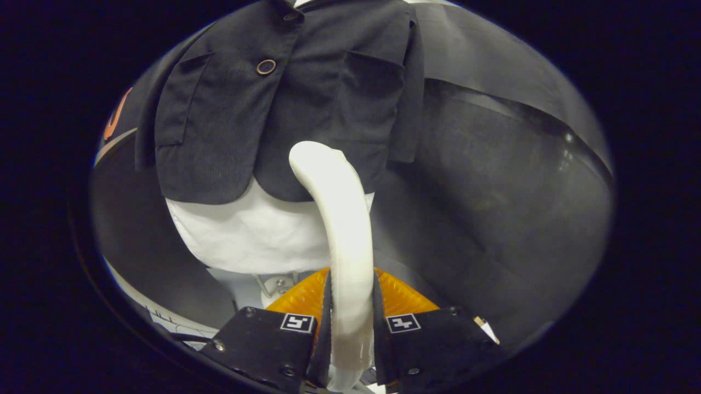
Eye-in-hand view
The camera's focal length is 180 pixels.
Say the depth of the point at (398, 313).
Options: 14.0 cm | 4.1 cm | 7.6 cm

7.6 cm

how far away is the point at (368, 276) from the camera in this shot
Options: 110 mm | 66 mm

110 mm

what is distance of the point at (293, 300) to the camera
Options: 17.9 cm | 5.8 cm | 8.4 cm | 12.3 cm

8.4 cm

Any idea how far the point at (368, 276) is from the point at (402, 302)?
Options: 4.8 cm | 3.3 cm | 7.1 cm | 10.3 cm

3.3 cm

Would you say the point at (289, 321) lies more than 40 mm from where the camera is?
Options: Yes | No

Yes

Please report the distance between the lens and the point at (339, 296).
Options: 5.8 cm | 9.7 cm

9.7 cm

